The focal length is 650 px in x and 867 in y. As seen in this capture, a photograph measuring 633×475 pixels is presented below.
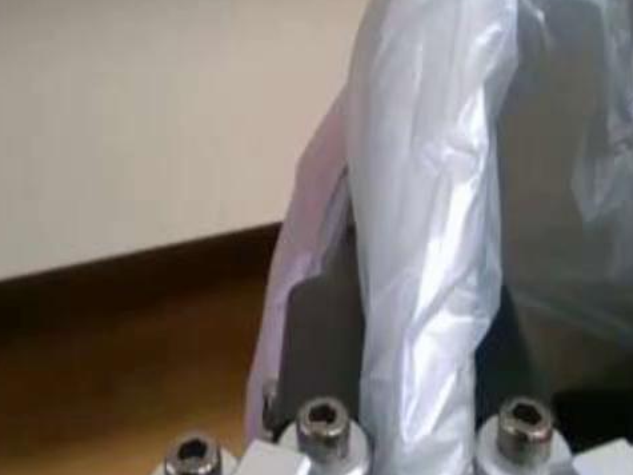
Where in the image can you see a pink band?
(303, 212)

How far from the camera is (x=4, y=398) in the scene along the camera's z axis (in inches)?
21.47

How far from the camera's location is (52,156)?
293 millimetres

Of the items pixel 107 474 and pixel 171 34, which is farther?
pixel 107 474

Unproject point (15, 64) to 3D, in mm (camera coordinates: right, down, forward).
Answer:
(-123, -53, 268)

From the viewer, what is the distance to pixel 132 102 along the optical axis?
0.291 m

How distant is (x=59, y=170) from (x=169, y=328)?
315mm

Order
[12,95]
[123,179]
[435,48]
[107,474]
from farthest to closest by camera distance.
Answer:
1. [107,474]
2. [123,179]
3. [12,95]
4. [435,48]

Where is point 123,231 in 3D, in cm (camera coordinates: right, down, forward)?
(-9.6, -0.2, 32.4)

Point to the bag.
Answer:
[515, 107]

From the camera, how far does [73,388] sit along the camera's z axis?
554 millimetres

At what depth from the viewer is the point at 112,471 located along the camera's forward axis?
507 mm

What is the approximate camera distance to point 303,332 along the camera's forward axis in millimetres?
116

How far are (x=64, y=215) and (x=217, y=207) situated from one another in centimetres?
7.3

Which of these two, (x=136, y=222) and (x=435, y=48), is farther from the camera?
(x=136, y=222)

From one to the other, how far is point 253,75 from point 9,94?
10.4 centimetres

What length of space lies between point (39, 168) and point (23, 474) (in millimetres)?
283

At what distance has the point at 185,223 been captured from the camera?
334mm

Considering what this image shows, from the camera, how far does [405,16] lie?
0.368 ft
